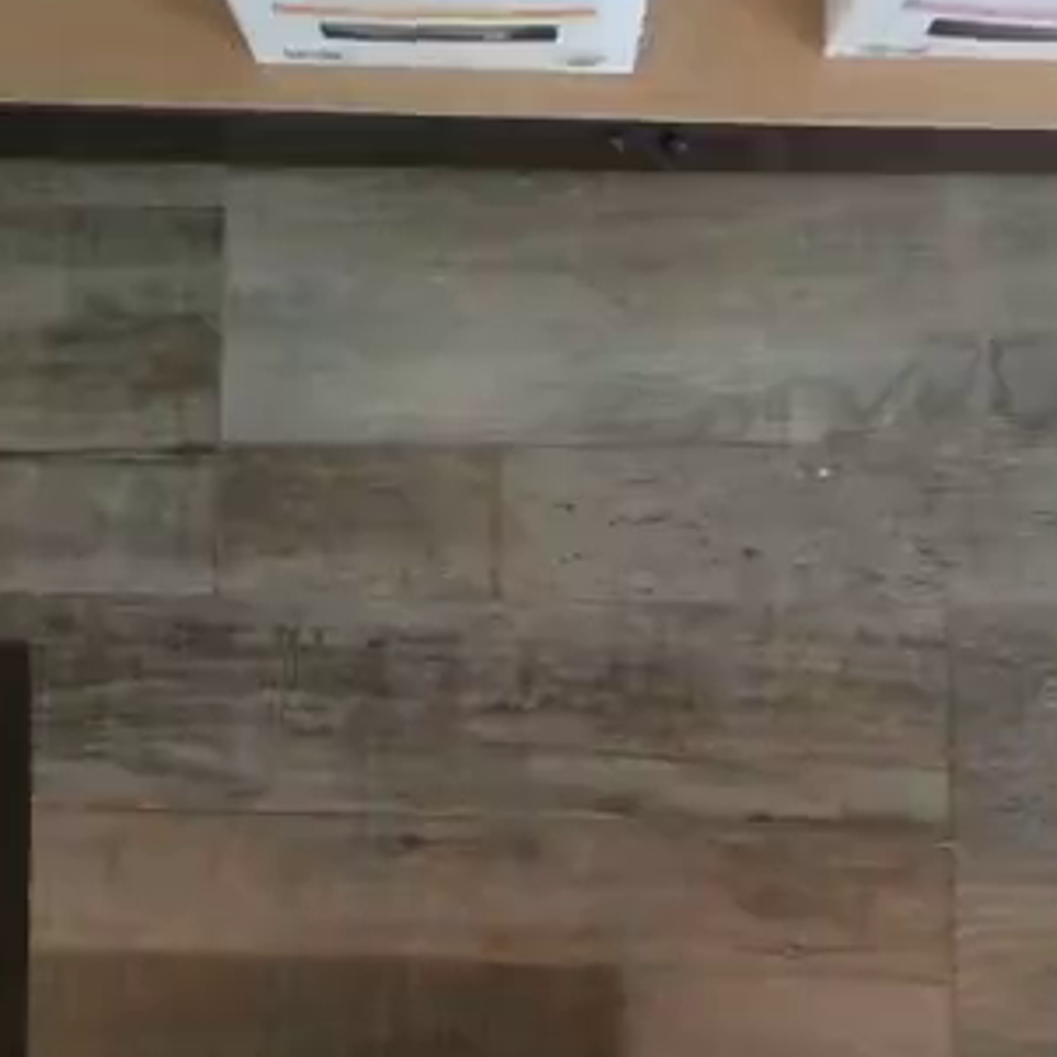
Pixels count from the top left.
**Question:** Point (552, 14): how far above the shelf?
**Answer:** Around 2.3 inches.

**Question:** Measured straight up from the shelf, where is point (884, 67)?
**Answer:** Around 0.0 inches.

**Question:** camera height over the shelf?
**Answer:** Around 25.6 inches.

